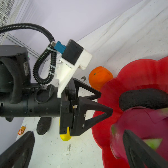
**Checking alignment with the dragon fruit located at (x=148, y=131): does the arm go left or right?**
right

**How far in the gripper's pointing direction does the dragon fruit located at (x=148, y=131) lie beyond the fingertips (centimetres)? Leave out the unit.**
3.0

